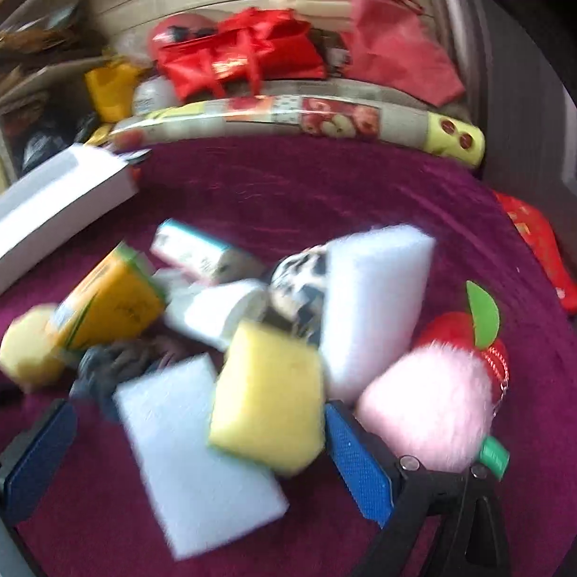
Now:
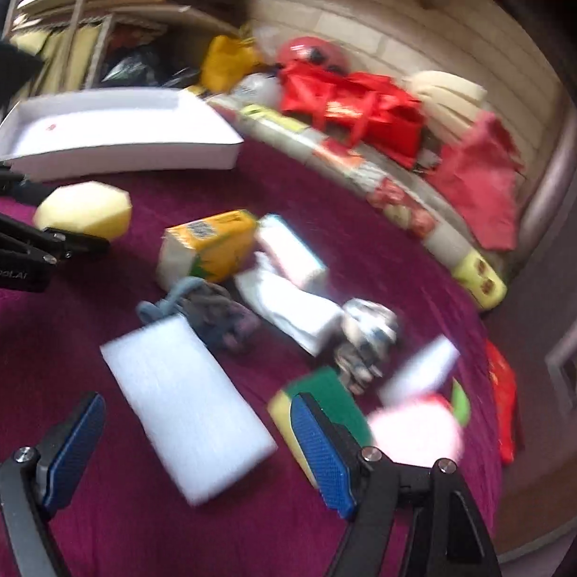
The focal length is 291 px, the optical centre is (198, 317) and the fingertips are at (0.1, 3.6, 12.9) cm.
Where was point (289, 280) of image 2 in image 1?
[202, 281]
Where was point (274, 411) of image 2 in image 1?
[210, 437]
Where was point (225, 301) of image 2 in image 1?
[128, 358]
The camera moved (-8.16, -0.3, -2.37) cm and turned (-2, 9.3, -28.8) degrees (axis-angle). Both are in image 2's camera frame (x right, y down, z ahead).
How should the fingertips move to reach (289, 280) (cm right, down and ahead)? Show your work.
In image 1: (202, 281)
Lens distortion: small
With the camera's turn undone = (202, 281) rotated by (2, -9.3, 28.8) degrees = (176, 266)
Disparity in x = 176 - 289 = -113 px
Pixels from centre = 176 - 198 = -22 px
Depth = (focal length * move right - pixels from centre * move ahead) / disparity = (291 * (-8.16) - (-22) * (-2.37)) / (-113) = (-2374.56 - 52.14) / (-113) = -2426.7 / (-113) = 21.5 cm
Right of the camera ~ 7.0 cm
Down from the camera ~ -2.9 cm
From the fingertips = (right, down, depth) - fingertips = (7.0, -2.9, 21.5) - (0.1, 3.6, 12.9) = (6.9, -6.5, 8.6) cm
Would the fingertips close on that exact spot? no
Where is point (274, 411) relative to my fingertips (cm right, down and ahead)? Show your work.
In image 1: (210, 437)
Lens distortion: small
With the camera's turn undone = (210, 437) rotated by (2, -9.3, 28.8) degrees = (107, 407)
Disparity in x = 107 - 274 = -167 px
Pixels from centre = 107 - 198 = -91 px
Depth = (focal length * move right - pixels from centre * move ahead) / disparity = (291 * (-8.16) - (-91) * (-2.37)) / (-167) = (-2374.56 - 215.67) / (-167) = -2590.23 / (-167) = 15.5 cm
Right of the camera ~ 4.3 cm
Down from the camera ~ 5.3 cm
From the fingertips = (right, down, depth) - fingertips = (4.3, 5.3, 15.5) - (0.1, 3.6, 12.9) = (4.2, 1.7, 2.6) cm
Would the fingertips close on that exact spot? no
